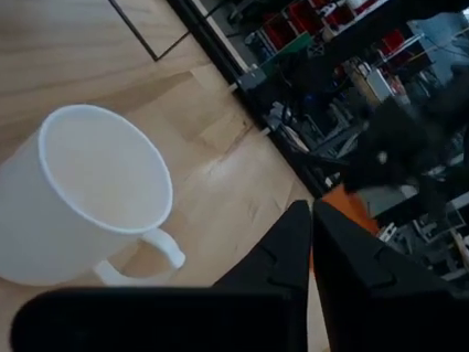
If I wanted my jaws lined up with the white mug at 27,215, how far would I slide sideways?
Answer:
13.9 centimeters to the left
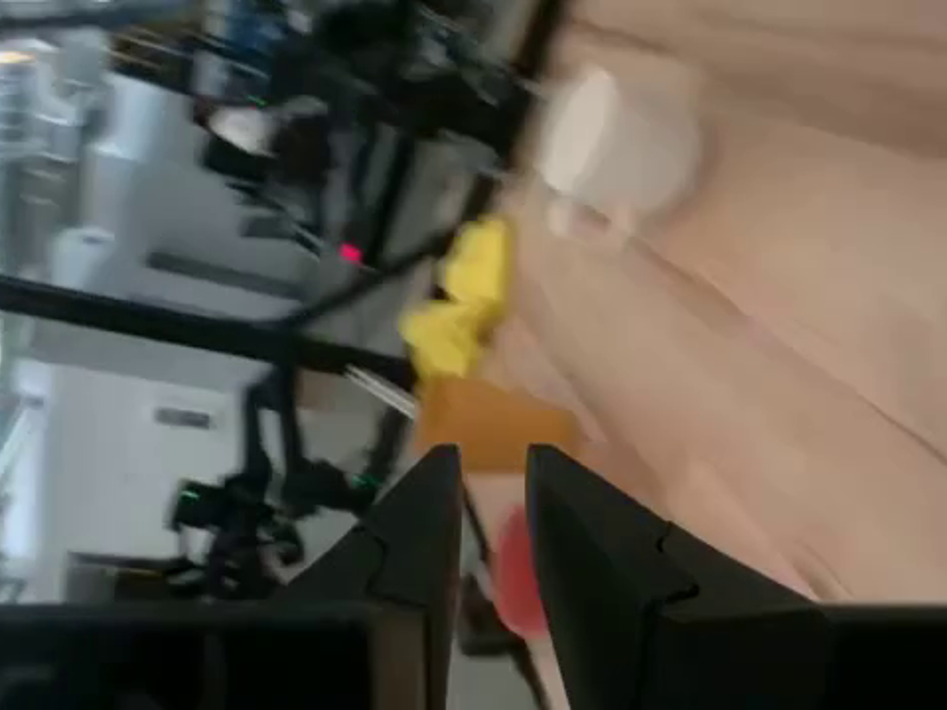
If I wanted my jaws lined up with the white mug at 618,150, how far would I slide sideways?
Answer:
10.9 centimeters to the right
